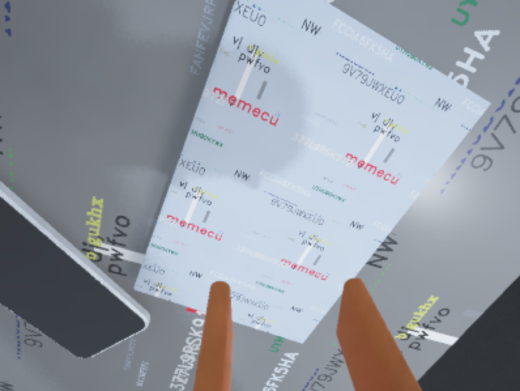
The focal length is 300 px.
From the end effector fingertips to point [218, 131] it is 102 mm.
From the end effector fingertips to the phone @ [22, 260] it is 192 mm.
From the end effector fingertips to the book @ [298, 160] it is 96 mm.
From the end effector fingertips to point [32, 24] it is 171 mm.
